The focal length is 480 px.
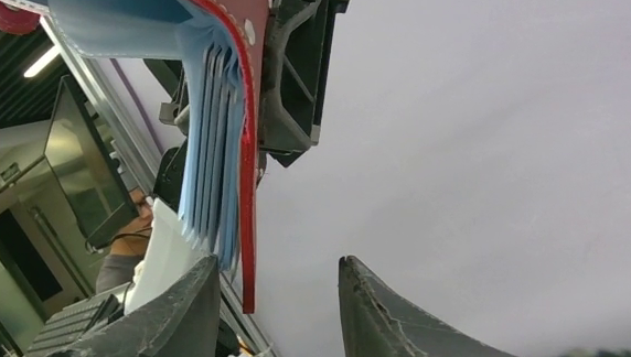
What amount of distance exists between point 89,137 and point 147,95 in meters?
0.152

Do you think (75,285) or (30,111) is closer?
(30,111)

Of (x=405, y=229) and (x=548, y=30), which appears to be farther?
(x=405, y=229)

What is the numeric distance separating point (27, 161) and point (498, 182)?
16.987ft

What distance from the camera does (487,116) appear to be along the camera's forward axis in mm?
627

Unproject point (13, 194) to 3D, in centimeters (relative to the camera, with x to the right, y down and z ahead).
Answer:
(-318.9, 16.5, 480.8)

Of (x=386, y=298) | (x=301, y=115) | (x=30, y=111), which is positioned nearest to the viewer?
(x=386, y=298)

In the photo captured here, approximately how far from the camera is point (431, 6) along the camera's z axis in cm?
60.9

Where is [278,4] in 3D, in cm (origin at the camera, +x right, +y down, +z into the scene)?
(-1.6, -7.4, 20.8)

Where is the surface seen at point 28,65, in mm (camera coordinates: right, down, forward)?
(-2259, -890, 3644)

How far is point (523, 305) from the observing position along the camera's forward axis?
2.230ft

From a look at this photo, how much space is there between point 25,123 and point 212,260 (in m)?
5.147

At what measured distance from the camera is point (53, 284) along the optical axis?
193.35 inches

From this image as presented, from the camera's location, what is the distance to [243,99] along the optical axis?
4.65 inches

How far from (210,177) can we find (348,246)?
613 mm

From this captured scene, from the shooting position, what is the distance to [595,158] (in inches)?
23.96

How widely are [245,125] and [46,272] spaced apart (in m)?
5.690

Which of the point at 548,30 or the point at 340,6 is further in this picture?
the point at 548,30

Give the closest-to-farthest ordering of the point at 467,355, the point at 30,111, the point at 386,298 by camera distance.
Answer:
the point at 467,355
the point at 386,298
the point at 30,111

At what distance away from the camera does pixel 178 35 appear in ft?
0.369

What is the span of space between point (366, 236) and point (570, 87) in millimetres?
321

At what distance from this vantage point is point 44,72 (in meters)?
3.891

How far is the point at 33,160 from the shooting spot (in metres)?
4.699
